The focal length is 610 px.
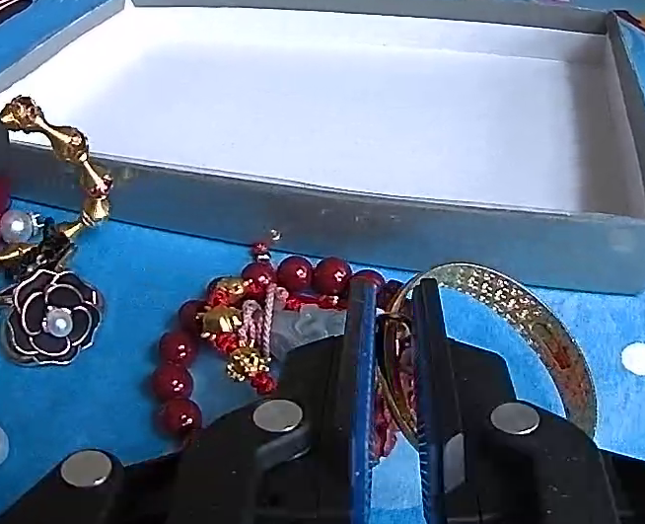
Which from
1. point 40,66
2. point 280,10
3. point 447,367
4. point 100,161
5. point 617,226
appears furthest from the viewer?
point 280,10

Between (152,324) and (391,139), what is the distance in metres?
0.13

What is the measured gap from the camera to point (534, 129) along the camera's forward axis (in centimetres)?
25.0

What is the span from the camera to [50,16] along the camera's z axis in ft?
1.38

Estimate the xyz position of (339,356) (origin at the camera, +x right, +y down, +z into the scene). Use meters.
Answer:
(0.002, 0.015, 0.094)

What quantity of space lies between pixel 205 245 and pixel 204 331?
0.192ft

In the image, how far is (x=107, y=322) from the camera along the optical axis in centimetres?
19.3

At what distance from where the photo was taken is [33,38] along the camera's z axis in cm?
38.9

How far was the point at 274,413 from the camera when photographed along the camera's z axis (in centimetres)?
7.8

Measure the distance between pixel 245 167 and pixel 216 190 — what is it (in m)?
0.05

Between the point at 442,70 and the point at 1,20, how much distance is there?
1.212ft

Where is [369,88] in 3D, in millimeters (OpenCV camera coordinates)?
(22, -83, 284)

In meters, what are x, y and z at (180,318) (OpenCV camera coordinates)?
(-0.043, 0.018, 0.181)

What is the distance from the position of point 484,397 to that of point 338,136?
190mm

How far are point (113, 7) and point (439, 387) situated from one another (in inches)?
13.43

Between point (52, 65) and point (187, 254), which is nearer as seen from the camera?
point (187, 254)

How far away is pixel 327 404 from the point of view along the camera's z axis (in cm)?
8.2

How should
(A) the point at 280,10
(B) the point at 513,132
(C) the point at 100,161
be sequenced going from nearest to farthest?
(C) the point at 100,161 < (B) the point at 513,132 < (A) the point at 280,10

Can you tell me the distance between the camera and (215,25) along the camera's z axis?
1.109 ft

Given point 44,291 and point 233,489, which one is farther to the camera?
point 44,291

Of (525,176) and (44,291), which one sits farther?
(525,176)

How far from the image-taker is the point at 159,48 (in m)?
0.34

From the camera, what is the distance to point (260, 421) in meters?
0.08
